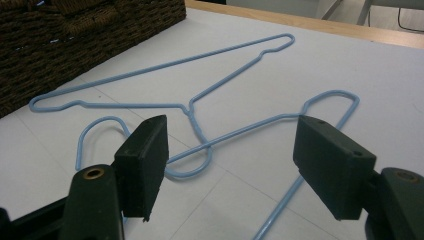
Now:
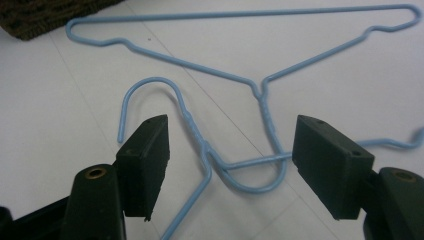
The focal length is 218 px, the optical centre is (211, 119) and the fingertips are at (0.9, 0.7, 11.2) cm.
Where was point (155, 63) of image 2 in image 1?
[105, 111]
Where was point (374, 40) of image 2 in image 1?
[267, 58]
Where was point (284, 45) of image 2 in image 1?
[203, 76]
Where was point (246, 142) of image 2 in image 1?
[181, 145]
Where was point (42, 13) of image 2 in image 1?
[8, 97]
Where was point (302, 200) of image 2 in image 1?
[230, 173]
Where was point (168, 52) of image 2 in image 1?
[115, 101]
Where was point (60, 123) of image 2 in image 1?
[25, 172]
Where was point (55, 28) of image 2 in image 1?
[20, 107]
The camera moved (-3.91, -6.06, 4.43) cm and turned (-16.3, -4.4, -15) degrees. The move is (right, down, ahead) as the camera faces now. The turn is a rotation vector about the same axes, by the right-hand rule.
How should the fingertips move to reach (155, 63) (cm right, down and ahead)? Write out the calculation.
In image 1: (105, 111)
Lens distortion: small
With the camera's turn undone = (105, 111) rotated by (16.3, 4.4, 15) degrees = (132, 22)
Shift in y = 22 - 63 = -41 px
Pixels from centre = 22 - 119 = -97 px
Depth = (focal length × move down - pixels from centre × move ahead) / shift = (218 × (-6.06) - (-97) × 4.43) / (-41) = (-1321.08 - (-429.71)) / (-41) = -891.37 / (-41) = 21.7 cm
Right of the camera = (x - centre x) × depth / focal length = (155 - 211) × 21.7 / 218 = -5.6 cm
Down from the camera = (y - centre y) × depth / focal length = (63 - 119) × 21.7 / 218 = -5.6 cm
Offset = (right, down, depth) - fingertips = (-5.6, -5.6, 21.7) - (0.9, 0.7, 11.2) = (-6.5, -6.3, 10.5) cm
If I closed now, would that point be between the fingertips? no
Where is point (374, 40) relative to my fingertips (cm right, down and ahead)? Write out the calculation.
In image 1: (267, 58)
Lens distortion: small
With the camera's turn undone = (267, 58) rotated by (16.3, 4.4, 15) degrees = (318, 4)
Shift in x = 318 - 374 = -56 px
Pixels from centre = 318 - 211 = 107 px
Depth = (focal length × move right - pixels from centre × move ahead) / shift = (218 × (-3.91) - 107 × 4.43) / (-56) = (-852.38 - 474.01) / (-56) = -1326.39 / (-56) = 23.7 cm
Right of the camera ≈ 17.9 cm
Down from the camera ≈ -8.7 cm
Offset = (right, down, depth) - fingertips = (17.9, -8.7, 23.7) - (0.9, 0.7, 11.2) = (17.0, -9.4, 12.5) cm
If I closed now, would that point be between the fingertips? no
